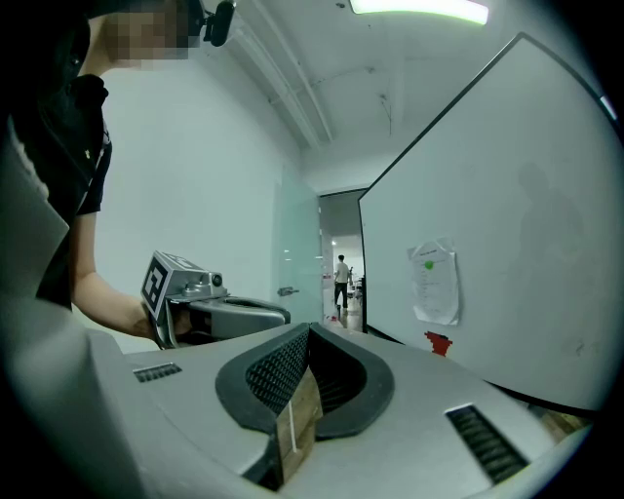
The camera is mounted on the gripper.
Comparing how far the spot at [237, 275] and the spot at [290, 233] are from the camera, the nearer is the spot at [237, 275].
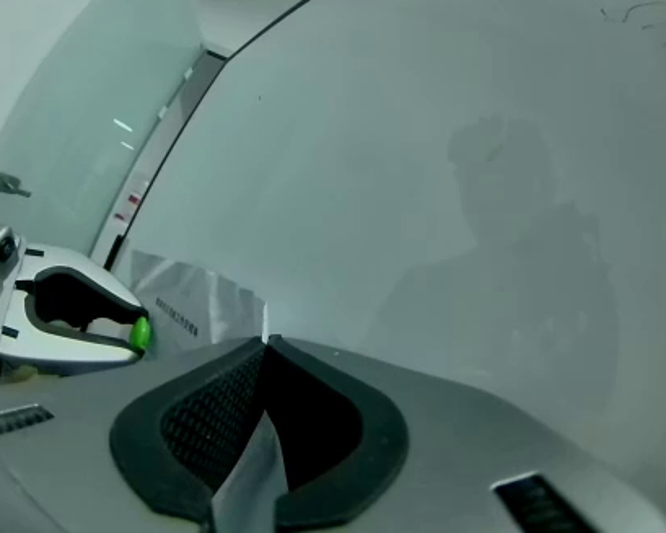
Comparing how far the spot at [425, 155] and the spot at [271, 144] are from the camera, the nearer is the spot at [425, 155].
